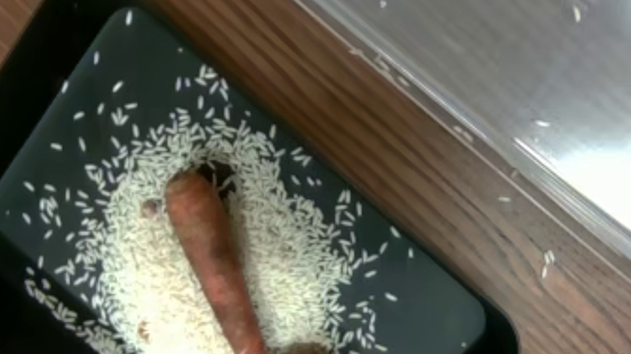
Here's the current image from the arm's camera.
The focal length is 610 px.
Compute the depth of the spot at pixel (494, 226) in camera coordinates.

300 mm

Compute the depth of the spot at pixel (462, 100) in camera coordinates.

293 mm

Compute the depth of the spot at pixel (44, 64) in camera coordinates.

317 mm

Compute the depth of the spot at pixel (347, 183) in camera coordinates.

307 mm

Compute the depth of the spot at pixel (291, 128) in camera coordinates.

309 mm

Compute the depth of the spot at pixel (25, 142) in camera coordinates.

332 mm

